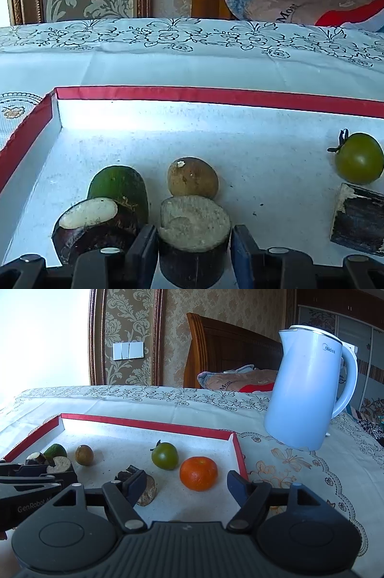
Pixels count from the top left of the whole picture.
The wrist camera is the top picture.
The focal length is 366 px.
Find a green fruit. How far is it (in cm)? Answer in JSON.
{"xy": [118, 185], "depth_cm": 18.2}
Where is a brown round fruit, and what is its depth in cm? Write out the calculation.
Position in the image: (193, 178)
Edges: (167, 175), (218, 179)
Span in the image = √((218 − 167)² + (179 − 175)²) = 51 px
True span ≈ 2.9 cm
Depth = focal length × true span / span in the image = 366 × 2.9 / 51 = 20.8 cm
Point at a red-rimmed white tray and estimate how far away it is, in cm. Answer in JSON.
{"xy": [238, 97], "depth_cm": 26.8}
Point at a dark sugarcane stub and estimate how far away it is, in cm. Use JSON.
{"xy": [194, 241], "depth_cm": 15.1}
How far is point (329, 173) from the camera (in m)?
0.24
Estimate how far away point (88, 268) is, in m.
0.09
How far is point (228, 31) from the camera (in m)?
0.50
